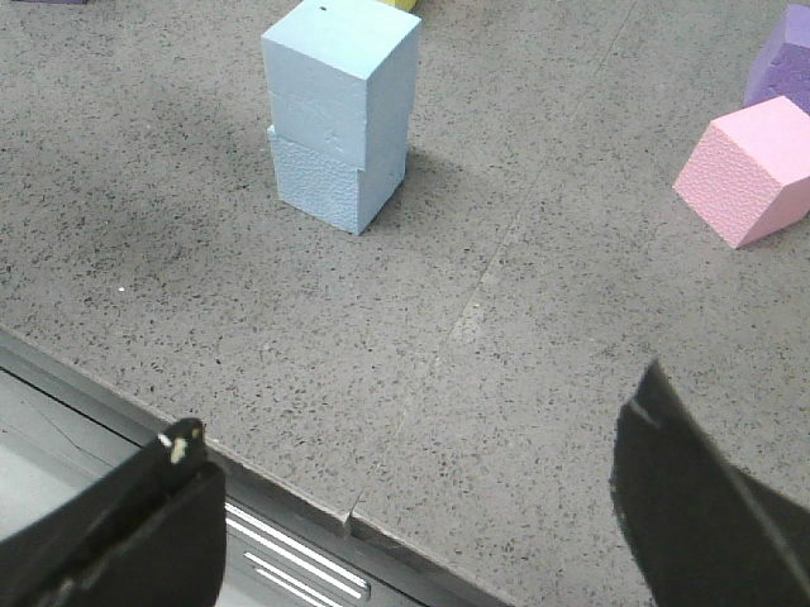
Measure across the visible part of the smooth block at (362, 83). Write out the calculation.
Real size ≈ 8.0 cm
Endpoints: (267, 78), (414, 87)
Size in the image = √((414 − 267)² + (87 − 78)²) = 147 px
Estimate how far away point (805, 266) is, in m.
0.398
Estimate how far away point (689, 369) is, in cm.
35.0
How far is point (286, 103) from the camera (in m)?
0.329
